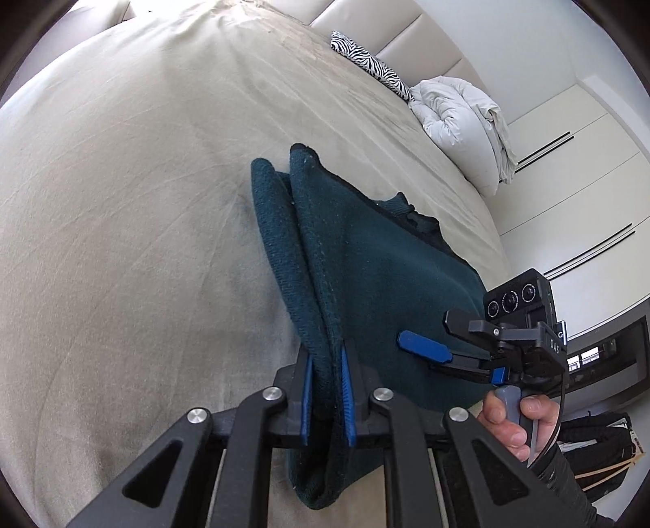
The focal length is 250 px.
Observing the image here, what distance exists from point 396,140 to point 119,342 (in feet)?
1.945

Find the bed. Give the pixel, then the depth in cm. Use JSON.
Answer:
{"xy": [142, 202], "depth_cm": 10.3}

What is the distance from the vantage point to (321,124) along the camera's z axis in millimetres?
270

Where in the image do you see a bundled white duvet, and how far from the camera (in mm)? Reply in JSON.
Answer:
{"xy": [463, 126], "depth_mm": 770}

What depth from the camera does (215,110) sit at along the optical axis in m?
0.162

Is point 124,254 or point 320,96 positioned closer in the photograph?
point 124,254

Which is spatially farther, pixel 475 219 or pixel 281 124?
pixel 475 219

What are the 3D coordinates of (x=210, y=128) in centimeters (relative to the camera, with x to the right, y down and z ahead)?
(-8.9, -11.8, 15.2)

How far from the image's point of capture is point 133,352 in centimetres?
7.9

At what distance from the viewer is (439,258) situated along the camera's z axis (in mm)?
321

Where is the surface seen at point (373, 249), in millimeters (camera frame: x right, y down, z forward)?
(40, -25, 202)

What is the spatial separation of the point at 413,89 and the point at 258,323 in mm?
1526

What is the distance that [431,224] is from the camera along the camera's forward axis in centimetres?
32.9

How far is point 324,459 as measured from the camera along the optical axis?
100mm

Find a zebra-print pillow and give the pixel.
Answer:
[369, 65]

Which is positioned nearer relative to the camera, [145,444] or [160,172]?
[145,444]

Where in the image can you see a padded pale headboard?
(386, 32)

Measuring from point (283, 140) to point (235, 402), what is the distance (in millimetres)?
215

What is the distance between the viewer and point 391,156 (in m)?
0.390

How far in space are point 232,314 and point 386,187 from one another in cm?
26.8

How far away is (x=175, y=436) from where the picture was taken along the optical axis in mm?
52

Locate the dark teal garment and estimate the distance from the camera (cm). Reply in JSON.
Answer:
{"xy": [365, 276], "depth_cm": 18.1}
